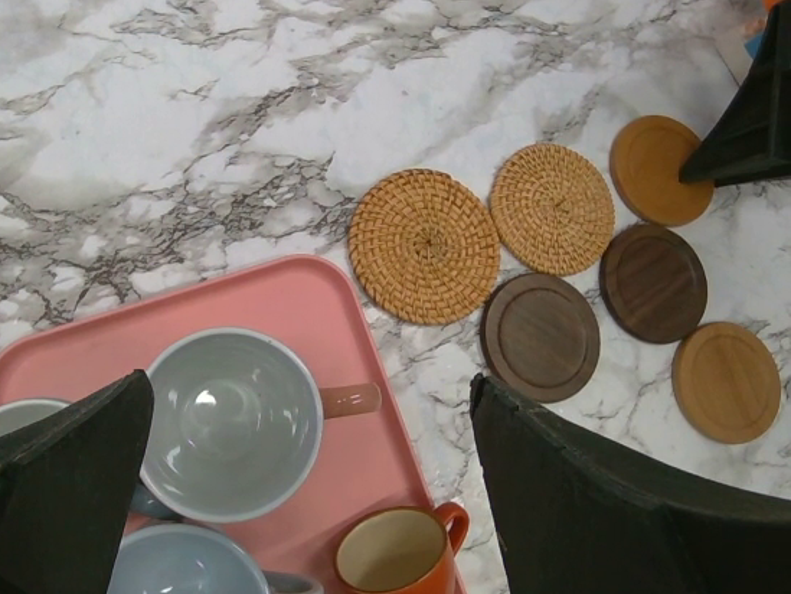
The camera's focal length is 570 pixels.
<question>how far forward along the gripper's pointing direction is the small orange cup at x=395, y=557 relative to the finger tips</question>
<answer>Approx. 18 millimetres</answer>
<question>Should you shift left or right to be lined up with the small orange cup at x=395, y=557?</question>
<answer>Right</answer>
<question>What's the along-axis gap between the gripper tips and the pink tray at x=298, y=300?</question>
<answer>Approx. 156 millimetres</answer>
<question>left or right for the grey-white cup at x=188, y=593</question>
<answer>Left</answer>
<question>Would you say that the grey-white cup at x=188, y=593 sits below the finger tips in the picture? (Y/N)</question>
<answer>Y</answer>
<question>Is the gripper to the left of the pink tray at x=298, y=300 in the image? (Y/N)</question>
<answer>N</answer>
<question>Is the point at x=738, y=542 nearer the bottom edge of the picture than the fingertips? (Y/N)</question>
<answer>Y</answer>
